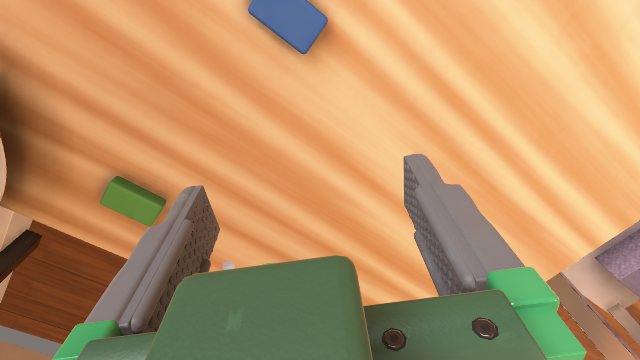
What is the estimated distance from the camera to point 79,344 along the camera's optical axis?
0.272 ft

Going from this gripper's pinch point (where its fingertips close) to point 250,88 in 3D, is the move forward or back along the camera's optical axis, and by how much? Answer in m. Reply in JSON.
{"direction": "forward", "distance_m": 0.116}

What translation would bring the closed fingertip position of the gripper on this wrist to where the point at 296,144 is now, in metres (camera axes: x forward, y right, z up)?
(0.145, -0.016, 0.041)

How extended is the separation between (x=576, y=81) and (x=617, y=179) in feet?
0.441

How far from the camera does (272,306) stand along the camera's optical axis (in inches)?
1.88

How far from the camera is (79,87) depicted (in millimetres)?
268

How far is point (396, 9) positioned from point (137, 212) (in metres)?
0.299

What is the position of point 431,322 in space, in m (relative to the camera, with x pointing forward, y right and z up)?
(0.065, 0.023, -0.029)

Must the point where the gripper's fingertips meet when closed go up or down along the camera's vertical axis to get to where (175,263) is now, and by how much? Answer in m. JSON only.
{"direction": "down", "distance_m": 0.022}

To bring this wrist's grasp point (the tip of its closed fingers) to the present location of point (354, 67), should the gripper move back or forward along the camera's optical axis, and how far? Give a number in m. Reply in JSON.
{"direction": "forward", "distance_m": 0.110}

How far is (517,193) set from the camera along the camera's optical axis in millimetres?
341

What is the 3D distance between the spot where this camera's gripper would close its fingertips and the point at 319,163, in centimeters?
15.8

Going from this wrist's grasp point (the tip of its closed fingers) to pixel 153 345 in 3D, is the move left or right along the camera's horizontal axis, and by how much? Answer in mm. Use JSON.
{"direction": "left", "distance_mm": 17}

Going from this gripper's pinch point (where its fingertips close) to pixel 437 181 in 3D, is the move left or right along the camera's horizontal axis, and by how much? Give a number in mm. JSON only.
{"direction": "right", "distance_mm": 53}

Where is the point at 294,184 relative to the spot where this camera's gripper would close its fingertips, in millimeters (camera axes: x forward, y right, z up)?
(167, -19, 3)

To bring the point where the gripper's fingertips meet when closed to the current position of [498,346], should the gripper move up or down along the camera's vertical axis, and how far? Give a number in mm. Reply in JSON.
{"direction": "down", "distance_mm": 24}

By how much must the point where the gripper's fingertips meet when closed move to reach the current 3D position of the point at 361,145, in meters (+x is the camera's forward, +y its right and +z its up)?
(0.148, 0.046, 0.040)

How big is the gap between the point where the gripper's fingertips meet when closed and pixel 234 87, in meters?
0.158

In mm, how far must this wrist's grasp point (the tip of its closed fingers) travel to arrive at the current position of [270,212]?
192

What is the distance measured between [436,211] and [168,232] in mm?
99
